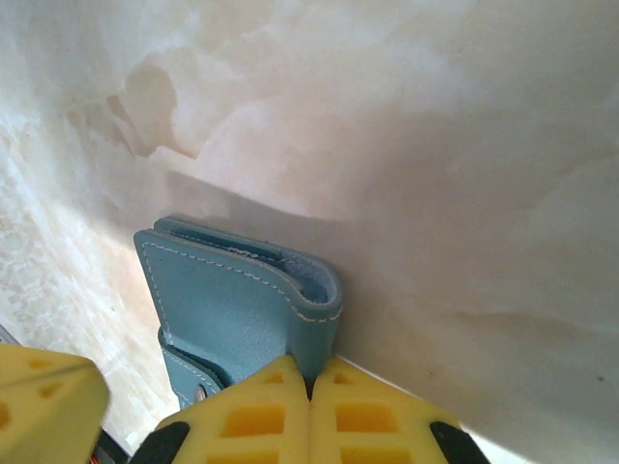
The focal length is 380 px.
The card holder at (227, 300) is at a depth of 10 cm.
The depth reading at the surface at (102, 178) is 15 cm.
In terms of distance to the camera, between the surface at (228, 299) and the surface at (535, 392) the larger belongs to the surface at (228, 299).
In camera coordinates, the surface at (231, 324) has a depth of 10 cm.
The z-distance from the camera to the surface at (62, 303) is 26 cm.
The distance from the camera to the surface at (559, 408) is 7 cm.
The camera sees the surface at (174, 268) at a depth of 10 cm.
